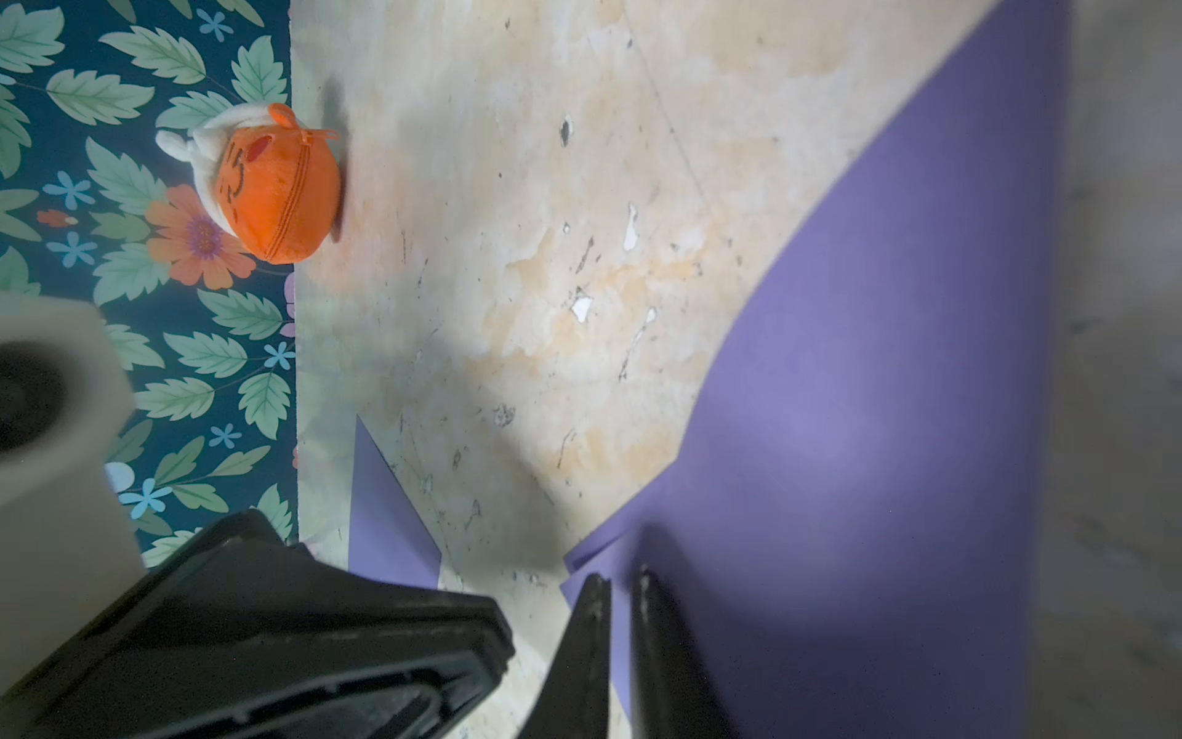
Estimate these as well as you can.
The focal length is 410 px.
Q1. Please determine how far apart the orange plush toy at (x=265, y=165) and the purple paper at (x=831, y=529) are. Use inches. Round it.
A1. I get 12 inches.

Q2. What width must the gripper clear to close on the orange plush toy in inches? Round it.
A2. That'd be about 3 inches.

